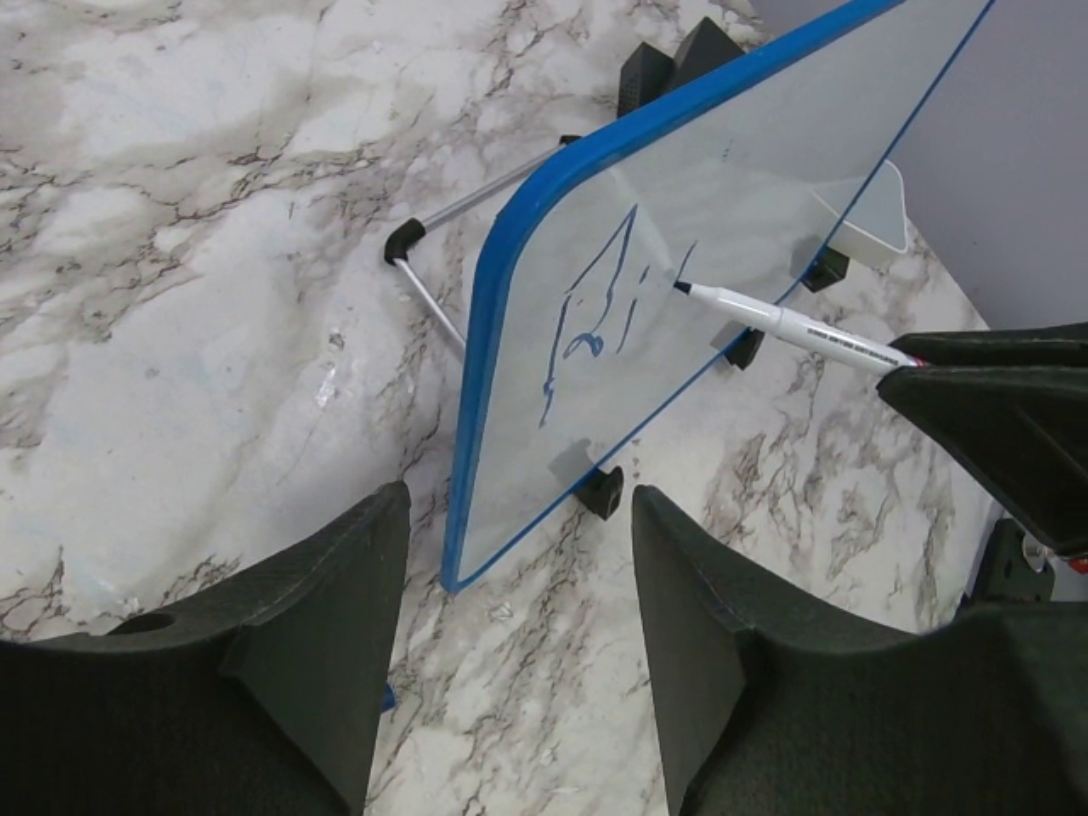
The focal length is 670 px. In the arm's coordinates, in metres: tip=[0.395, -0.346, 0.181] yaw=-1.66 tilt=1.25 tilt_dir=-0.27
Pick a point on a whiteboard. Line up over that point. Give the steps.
Whiteboard: pixel (701, 187)
Going straight down, the gripper lands at: (357, 569)
Offset right in the picture ≈ 0.036 m
Offset up in the picture ≈ 0.078 m
Picture right, in the arm's axes = (cos(yaw), sin(yaw)) = (cos(-1.66), sin(-1.66)) = (-0.089, -0.996)
Picture up, in the arm's axes = (-sin(yaw), cos(yaw)) = (0.996, -0.089)
Move = offset right · picture right + offset up · picture up = 0.036 · (-0.089, -0.996) + 0.078 · (0.996, -0.089) = (0.074, -0.043) m
Target = tip + move = (0.395, -0.346) + (0.074, -0.043) = (0.469, -0.389) m
Distance to move = √(0.074² + (-0.043)²) = 0.086 m
Lined up to begin with (within 0.02 m)? 0.086 ≥ 0.02, so no
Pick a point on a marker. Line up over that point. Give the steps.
Marker: pixel (784, 323)
Going straight down, the gripper lands at: (357, 569)
Offset right in the picture ≈ 0.091 m
Offset up in the picture ≈ 0.064 m
Picture right, in the arm's axes = (cos(yaw), sin(yaw)) = (cos(-1.66), sin(-1.66)) = (-0.089, -0.996)
Picture up, in the arm's axes = (-sin(yaw), cos(yaw)) = (0.996, -0.089)
Move = offset right · picture right + offset up · picture up = 0.091 · (-0.089, -0.996) + 0.064 · (0.996, -0.089) = (0.056, -0.096) m
Target = tip + move = (0.395, -0.346) + (0.056, -0.096) = (0.451, -0.442) m
Distance to move = √(0.056² + (-0.096)²) = 0.111 m
Lined up to begin with (within 0.02 m)? 0.111 ≥ 0.02, so no
